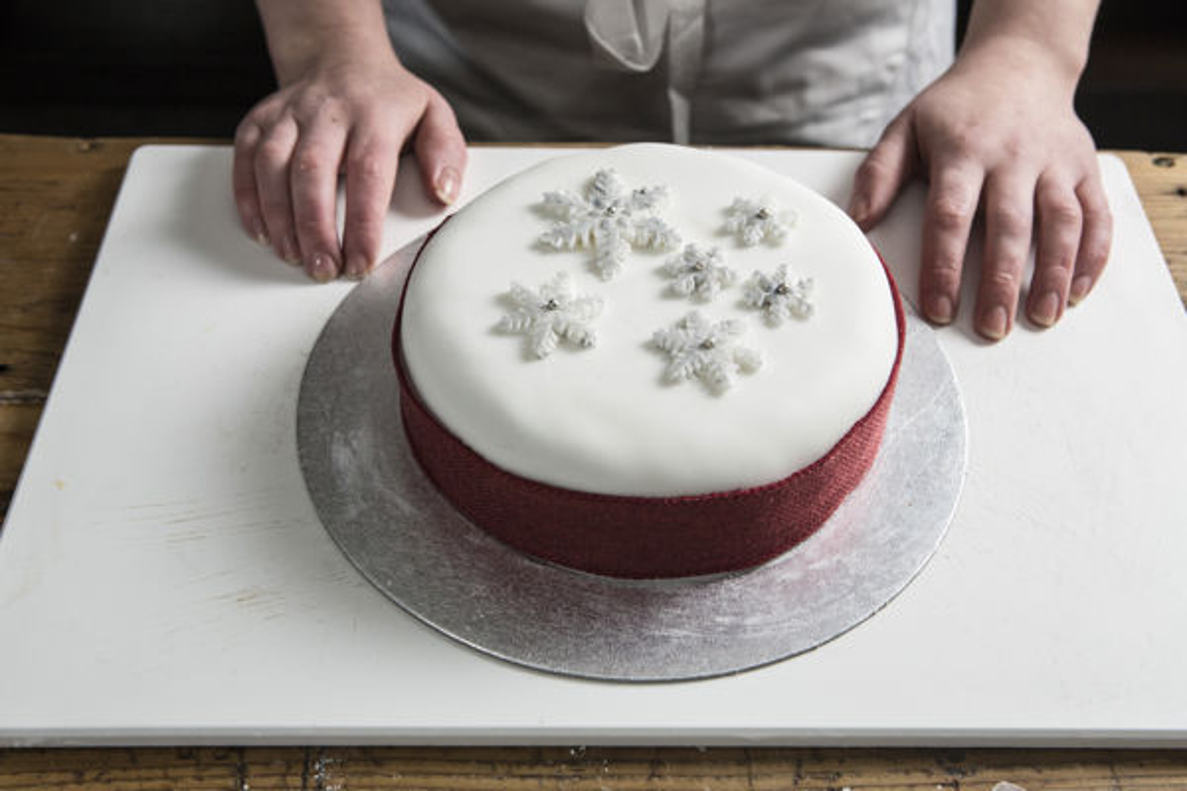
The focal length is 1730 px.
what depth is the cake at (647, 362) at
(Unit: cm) 70.7 centimetres
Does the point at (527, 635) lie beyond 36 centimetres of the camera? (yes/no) Yes
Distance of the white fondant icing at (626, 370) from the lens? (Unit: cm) 70.4 centimetres
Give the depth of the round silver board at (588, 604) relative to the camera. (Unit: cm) 71.4 centimetres
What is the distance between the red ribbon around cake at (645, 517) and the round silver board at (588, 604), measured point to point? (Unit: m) 0.050 metres
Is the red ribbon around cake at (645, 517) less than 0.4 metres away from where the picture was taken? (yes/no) No
